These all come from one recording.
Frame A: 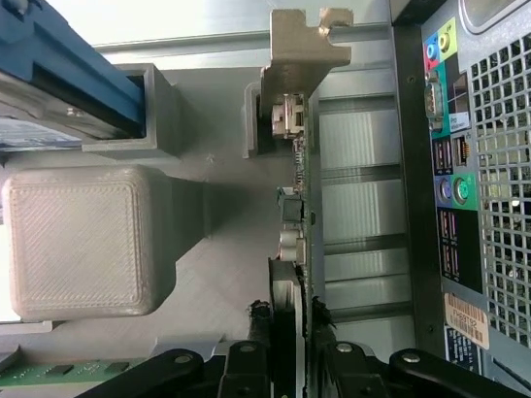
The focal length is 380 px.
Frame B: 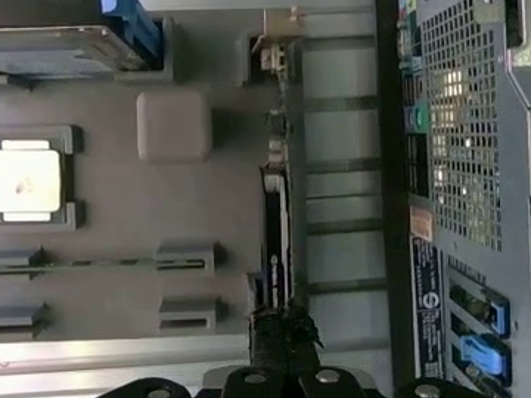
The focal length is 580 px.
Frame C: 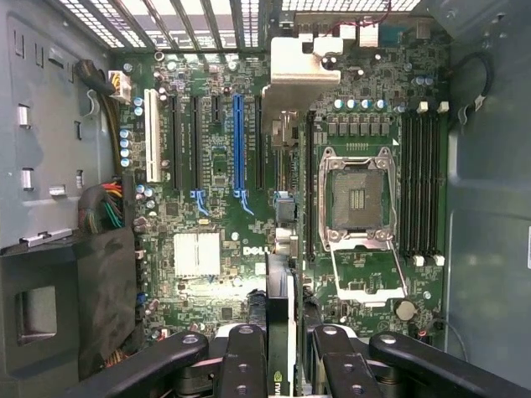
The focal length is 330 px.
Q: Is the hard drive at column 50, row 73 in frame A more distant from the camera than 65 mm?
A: Yes
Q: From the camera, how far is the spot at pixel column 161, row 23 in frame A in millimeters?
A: About 214 mm
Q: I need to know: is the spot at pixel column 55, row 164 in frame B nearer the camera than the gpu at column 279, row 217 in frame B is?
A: No
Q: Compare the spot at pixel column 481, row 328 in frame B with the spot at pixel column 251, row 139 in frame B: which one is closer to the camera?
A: The spot at pixel column 481, row 328 in frame B
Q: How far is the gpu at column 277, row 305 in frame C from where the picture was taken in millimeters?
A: About 132 mm
